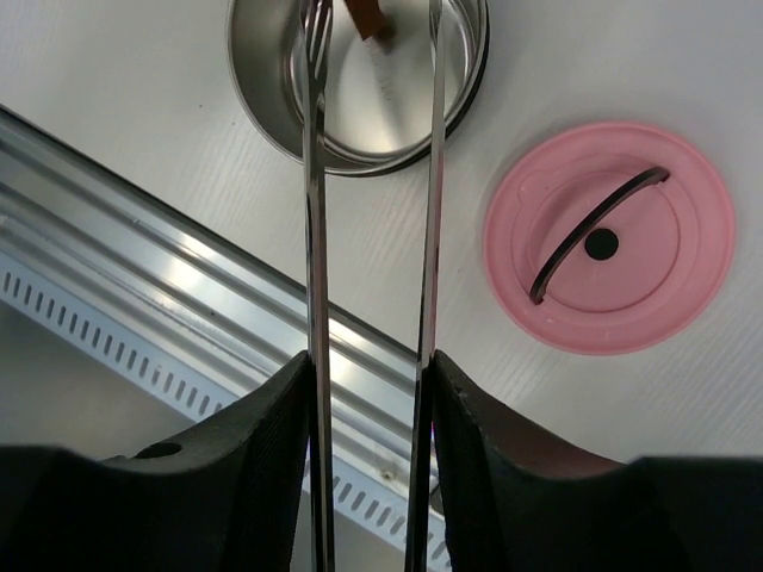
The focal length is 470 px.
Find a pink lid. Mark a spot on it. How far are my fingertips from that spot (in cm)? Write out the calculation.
Where the fingertips would meet: at (369, 353), depth: about 14.9 cm
Pink lid: at (650, 268), depth: about 24.1 cm
Forward = object depth - fingertip depth = 24.1 - 14.9 = 9.2 cm
Right of the fingertips: about 14.4 cm
Down from the fingertips: about -3.1 cm
Total distance = sqrt(forward^2 + right^2 + down^2) = sqrt(9.2^2 + 14.4^2 + (-3.1)^2) = 17.4 cm
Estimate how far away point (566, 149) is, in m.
0.237
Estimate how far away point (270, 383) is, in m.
0.109
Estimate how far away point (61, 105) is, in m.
0.319
